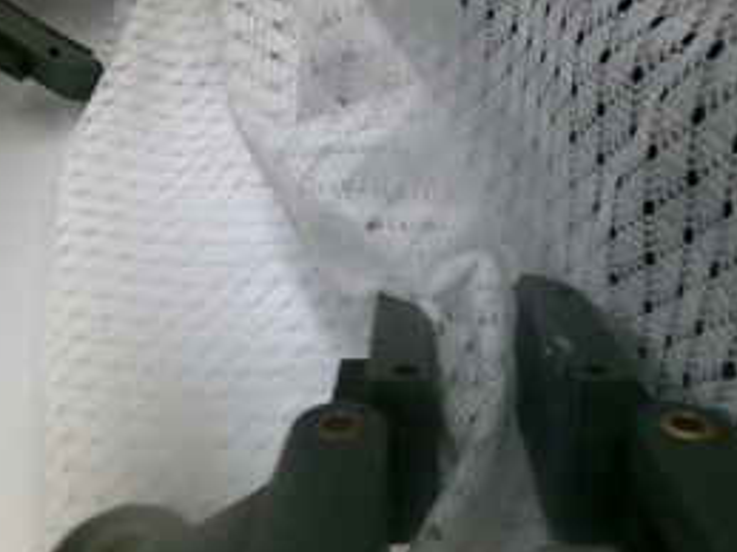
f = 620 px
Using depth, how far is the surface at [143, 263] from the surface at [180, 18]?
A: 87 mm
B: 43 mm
A

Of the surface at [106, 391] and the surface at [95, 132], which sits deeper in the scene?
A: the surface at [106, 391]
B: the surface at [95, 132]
B

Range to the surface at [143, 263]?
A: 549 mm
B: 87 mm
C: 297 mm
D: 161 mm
D

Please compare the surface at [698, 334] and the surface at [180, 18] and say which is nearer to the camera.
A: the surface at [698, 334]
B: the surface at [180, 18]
A

